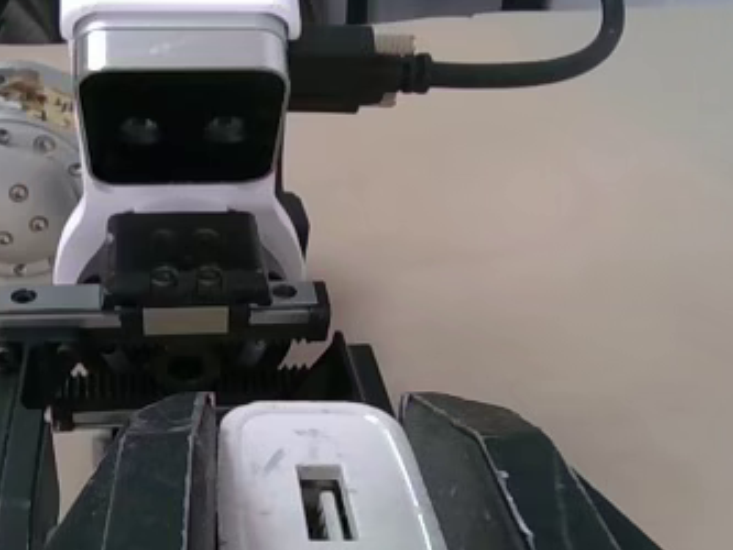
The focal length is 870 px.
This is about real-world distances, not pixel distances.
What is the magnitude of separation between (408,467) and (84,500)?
3.6 cm

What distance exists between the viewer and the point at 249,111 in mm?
172

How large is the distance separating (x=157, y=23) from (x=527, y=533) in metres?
0.12

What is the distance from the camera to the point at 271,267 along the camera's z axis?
0.672ft

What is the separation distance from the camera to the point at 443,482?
8.6 cm

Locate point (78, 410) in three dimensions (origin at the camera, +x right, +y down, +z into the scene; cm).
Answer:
(-6.2, 2.9, 18.0)

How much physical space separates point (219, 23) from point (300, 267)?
0.219 feet

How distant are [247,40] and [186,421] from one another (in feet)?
0.32

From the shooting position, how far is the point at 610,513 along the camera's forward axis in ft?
0.24

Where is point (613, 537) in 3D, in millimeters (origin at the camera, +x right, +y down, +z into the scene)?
(19, 21, 70)

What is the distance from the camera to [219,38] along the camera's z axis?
0.16m

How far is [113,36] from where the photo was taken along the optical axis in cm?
15.6

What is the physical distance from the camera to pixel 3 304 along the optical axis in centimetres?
16.7

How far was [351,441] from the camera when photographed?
9.6 cm

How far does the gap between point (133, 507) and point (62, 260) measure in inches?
5.64

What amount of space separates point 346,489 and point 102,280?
4.40 inches

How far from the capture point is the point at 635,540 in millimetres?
70

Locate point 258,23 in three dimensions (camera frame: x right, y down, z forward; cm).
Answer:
(-2.0, -4.7, 16.3)
